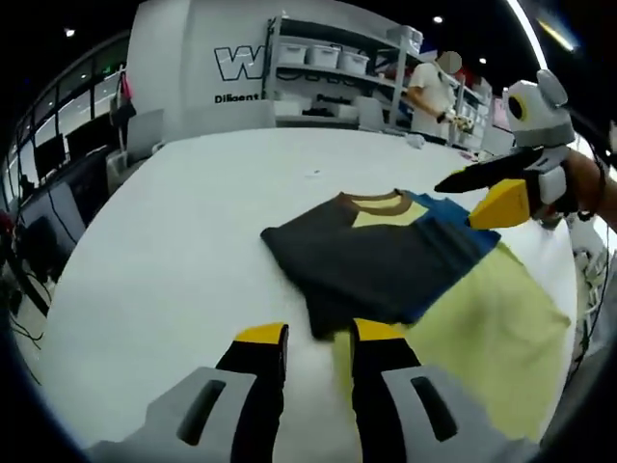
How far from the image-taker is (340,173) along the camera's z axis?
412 mm

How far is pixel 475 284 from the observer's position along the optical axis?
0.184 m

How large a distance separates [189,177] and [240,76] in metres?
2.286

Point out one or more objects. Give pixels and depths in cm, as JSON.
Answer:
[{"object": "shirt", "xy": [371, 265], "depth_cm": 19.1}, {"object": "tabletop", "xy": [174, 251], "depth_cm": 19.6}]

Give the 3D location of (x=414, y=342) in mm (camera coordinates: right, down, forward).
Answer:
(81, 89, 132)

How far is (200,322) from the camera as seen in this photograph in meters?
0.136

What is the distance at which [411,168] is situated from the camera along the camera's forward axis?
1.707ft

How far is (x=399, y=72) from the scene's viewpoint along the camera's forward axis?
5.877 ft

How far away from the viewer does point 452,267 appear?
19.9cm

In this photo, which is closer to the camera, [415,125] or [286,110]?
[415,125]

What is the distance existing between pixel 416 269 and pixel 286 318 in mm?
139

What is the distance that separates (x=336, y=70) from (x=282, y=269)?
7.293ft

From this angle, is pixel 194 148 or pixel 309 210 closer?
pixel 309 210

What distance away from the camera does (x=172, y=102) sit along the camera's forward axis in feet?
4.679

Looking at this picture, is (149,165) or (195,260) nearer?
(195,260)

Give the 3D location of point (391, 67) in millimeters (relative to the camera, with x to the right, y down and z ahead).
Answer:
(1116, -2342, 2043)

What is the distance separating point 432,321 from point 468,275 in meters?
0.100

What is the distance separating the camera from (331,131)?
0.859 m
